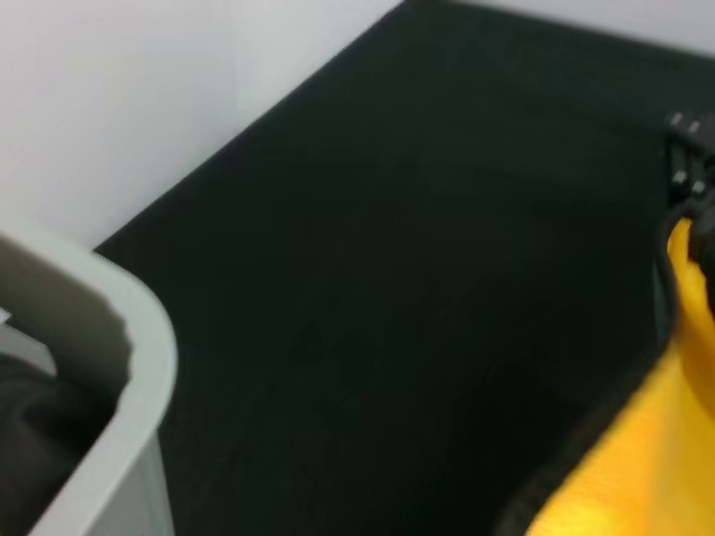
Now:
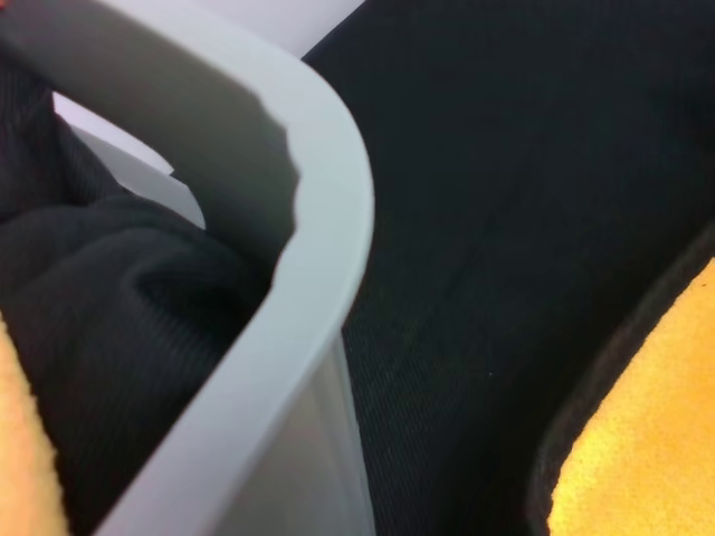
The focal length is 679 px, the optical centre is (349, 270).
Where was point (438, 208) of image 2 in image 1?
[246, 348]
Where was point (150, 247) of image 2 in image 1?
[27, 392]
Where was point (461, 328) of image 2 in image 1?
[265, 448]
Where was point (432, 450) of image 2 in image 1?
out of view
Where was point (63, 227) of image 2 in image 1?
out of view
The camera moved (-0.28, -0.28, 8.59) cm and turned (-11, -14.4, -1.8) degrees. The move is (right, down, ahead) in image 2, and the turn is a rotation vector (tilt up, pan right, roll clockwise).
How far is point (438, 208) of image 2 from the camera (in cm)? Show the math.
Match in image 1: (246, 348)
Lens distortion: small
Without the rotation = (246, 348) rotated by (11, 14.4, 1.8) degrees = (418, 216)
Shift in x = 418 - 438 = -20 px
Pixels from centre = 418 - 349 = 69 px
Depth = (focal length * move right - pixels from centre * move ahead) / shift = (679 * (-0.28) - 69 * 8.59) / (-20) = (-190.12 - 592.71) / (-20) = -782.83 / (-20) = 39.1 cm
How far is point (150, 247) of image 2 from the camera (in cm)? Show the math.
Match in image 1: (27, 392)
Lens distortion: small
Without the rotation = (27, 392) rotated by (11, 14.4, 1.8) degrees = (219, 249)
Shift in x = 219 - 150 = 69 px
Pixels from centre = 219 - 349 = -130 px
Depth = (focal length * move right - pixels from centre * move ahead) / shift = (679 * (-0.28) - (-130) * 8.59) / 69 = (-190.12 - (-1116.7)) / 69 = 926.58 / 69 = 13.4 cm
